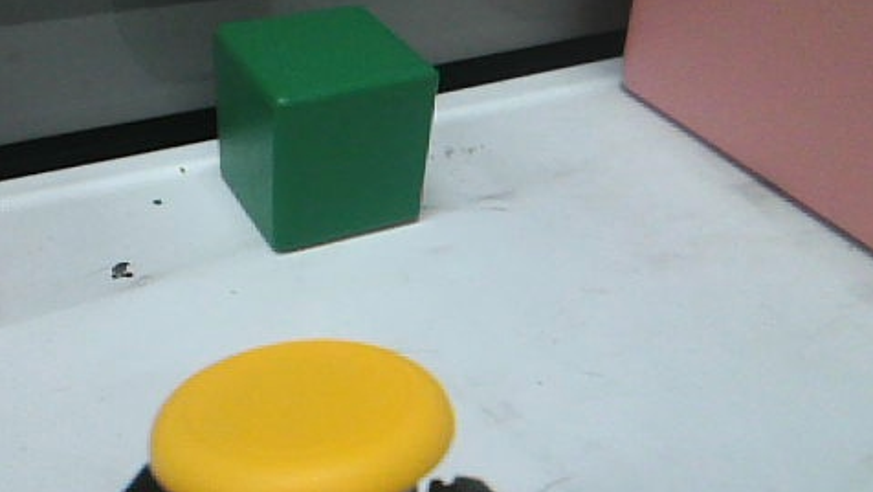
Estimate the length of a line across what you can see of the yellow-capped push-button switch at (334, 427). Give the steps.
Actual span ~ 3.6 cm
Endpoints: (150, 451), (452, 413)
Apparent span = sqrt((452 - 150)**2 + (451 - 413)**2) = 304 px
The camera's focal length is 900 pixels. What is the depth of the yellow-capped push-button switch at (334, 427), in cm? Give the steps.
Depth = focal length * actual span / apparent span = 900 * 3.6 / 304 = 10.7 cm
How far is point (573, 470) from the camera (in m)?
0.208
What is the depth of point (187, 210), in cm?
28.0
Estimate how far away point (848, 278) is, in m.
0.265
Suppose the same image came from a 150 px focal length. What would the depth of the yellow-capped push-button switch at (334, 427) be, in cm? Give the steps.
Depth = focal length * actual span / apparent span = 150 * 3.6 / 304 = 1.8 cm
